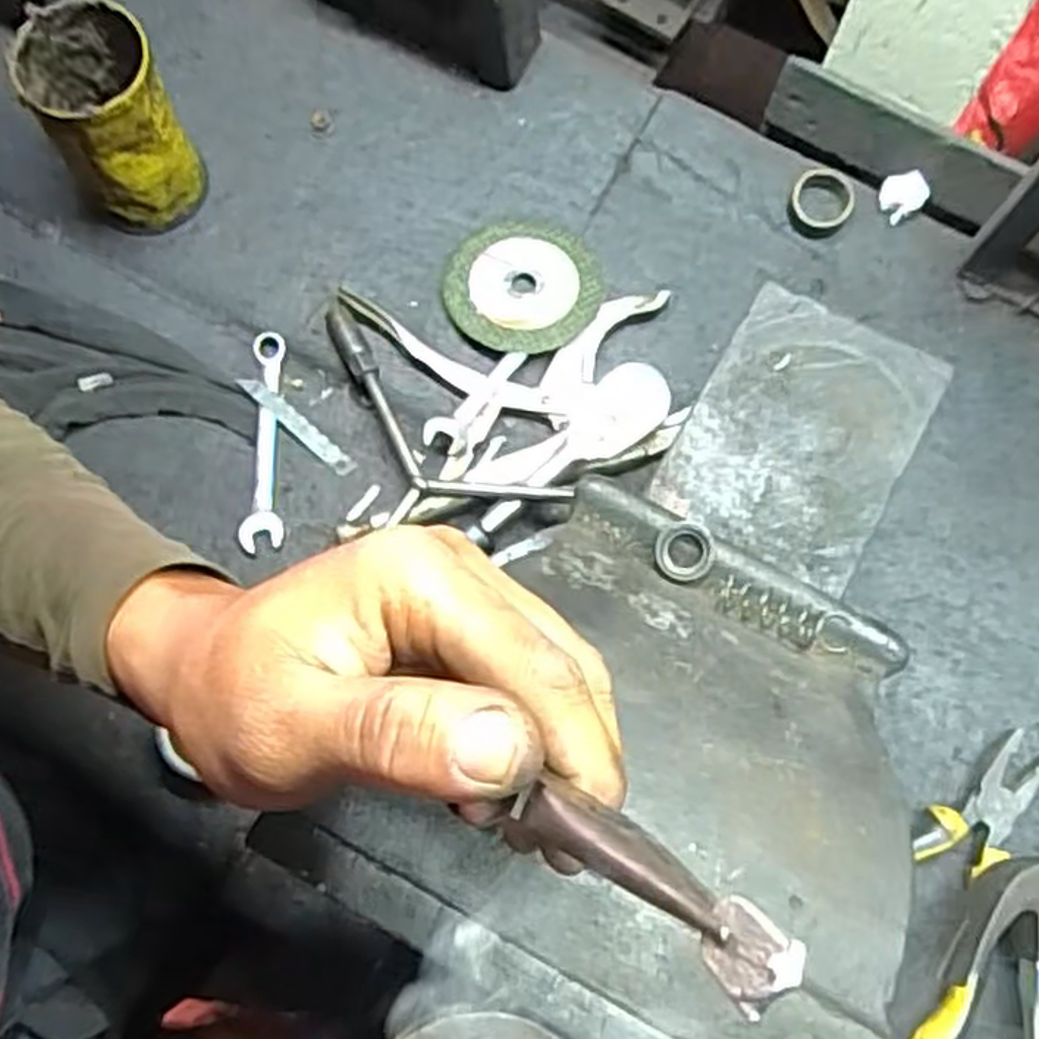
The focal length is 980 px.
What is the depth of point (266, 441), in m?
0.607
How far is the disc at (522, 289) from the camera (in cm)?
61.9
